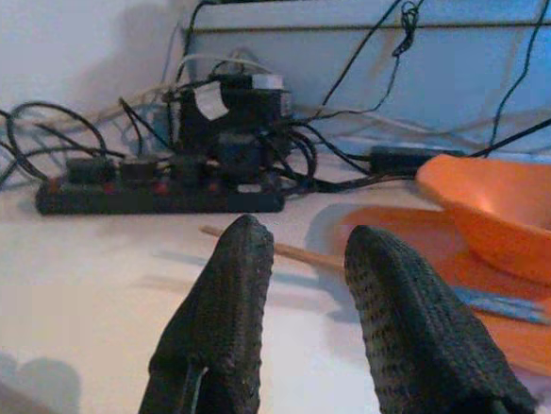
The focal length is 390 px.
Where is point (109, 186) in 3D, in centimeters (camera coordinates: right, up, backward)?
(-16.9, 2.1, -38.9)

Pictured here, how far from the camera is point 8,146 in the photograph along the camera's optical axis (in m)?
0.434

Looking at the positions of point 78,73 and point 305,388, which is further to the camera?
point 78,73

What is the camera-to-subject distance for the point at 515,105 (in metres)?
0.501

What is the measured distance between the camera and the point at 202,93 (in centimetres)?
53.3

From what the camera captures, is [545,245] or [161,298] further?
[161,298]

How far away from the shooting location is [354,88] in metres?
0.589

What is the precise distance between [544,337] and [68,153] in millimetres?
512

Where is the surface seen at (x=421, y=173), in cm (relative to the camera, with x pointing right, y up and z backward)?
(12.4, 2.8, -32.2)

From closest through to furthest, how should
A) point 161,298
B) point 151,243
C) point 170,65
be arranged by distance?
point 161,298 → point 151,243 → point 170,65

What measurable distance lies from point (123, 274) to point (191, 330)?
9.77 inches

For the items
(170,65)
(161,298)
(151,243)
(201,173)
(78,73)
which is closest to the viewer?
(161,298)

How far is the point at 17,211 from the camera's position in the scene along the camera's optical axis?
15.56 inches

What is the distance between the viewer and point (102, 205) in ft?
1.268

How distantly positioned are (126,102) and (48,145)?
11.8cm

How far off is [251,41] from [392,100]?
0.858 feet

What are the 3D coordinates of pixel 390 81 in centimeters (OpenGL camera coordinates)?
(17.0, 18.5, -56.2)

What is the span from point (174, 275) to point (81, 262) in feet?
0.268

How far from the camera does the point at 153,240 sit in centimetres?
34.5

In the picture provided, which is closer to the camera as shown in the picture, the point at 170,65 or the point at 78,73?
the point at 78,73

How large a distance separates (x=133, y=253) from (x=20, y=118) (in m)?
0.258

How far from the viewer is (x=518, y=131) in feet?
1.667

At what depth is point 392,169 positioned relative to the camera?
1.737ft
